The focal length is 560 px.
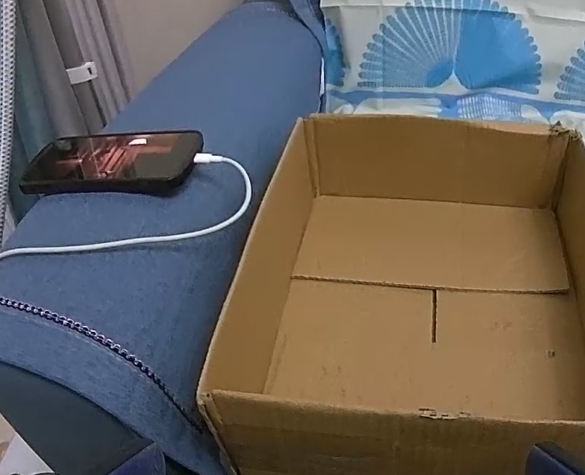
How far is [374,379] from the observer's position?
1.395ft

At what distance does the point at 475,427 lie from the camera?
10.90 inches

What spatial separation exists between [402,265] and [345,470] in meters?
0.234

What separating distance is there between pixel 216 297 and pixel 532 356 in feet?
0.847

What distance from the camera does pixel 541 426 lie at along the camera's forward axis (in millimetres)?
267

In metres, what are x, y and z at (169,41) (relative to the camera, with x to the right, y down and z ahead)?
(-0.260, -0.411, 1.091)

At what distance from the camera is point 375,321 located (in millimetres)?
472

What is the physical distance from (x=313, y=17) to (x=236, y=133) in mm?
346

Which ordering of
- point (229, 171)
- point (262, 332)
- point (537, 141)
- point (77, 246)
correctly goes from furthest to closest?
1. point (537, 141)
2. point (229, 171)
3. point (262, 332)
4. point (77, 246)

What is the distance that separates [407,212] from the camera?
57.2cm

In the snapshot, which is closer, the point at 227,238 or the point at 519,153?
the point at 227,238

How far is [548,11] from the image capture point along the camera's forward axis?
2.254 feet

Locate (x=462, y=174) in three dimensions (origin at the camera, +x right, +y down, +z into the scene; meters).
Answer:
(0.173, -0.067, 0.553)

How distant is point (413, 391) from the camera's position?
410 mm

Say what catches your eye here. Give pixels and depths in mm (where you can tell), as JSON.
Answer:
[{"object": "open cardboard box", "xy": [430, 306], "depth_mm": 476}, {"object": "phone", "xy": [113, 163], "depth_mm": 446}, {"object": "white cable", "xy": [186, 235]}]

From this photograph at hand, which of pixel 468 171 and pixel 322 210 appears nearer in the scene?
pixel 468 171

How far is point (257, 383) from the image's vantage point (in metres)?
0.413

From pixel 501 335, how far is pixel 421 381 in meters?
0.083
